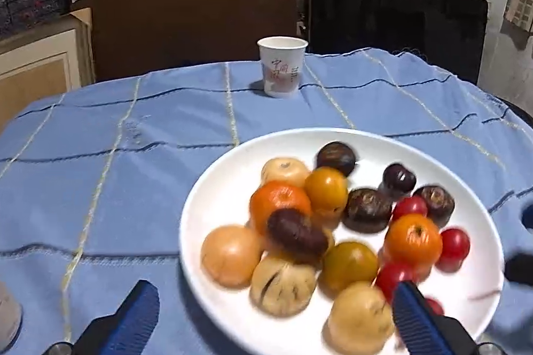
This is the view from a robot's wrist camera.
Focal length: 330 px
Fingers open to 130 mm. Is the paper cup at <280, 54> too wide for them?
(A) No
(B) Yes
A
Seen from the camera, does the paper cup at <280, 54> appear closer or farther than the white plate at <292, 346>?
(A) farther
(B) closer
A
In the image, to move the white plate at <292, 346> to the paper cup at <280, 54>, is the direction down or up?
(A) up
(B) down
A
